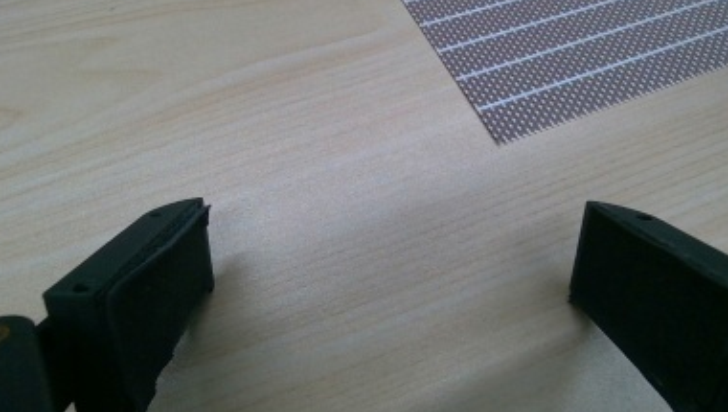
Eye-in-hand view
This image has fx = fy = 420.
The spot at (527, 395) is farther from the camera than the spot at (690, 246) by 0.024 m.
Of the spot at (698, 320) and the spot at (644, 140), the one farther from the camera is the spot at (644, 140).
The spot at (514, 77) sits 0.130 m from the camera.
The spot at (560, 12) sits 0.144 m from the camera.
The spot at (202, 206) is at a depth of 0.087 m.
